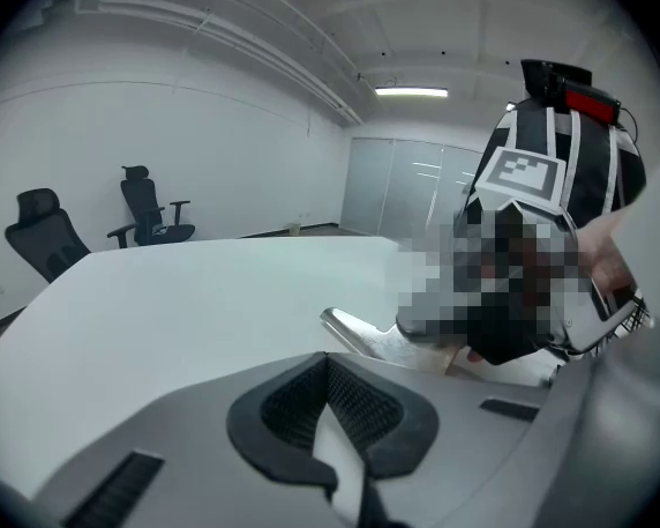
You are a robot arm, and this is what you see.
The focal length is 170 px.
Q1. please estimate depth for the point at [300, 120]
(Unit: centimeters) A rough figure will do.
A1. Depth: 264 centimeters.

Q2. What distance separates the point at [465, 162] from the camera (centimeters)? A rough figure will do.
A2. The depth is 272 centimeters.

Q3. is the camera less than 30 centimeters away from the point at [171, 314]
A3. yep

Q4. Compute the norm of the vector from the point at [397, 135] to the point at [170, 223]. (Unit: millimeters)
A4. Approximately 4421 millimeters.

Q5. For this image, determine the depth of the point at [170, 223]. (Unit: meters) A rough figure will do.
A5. Somewhere near 1.58 meters.

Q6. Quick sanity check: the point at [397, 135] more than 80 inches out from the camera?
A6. yep

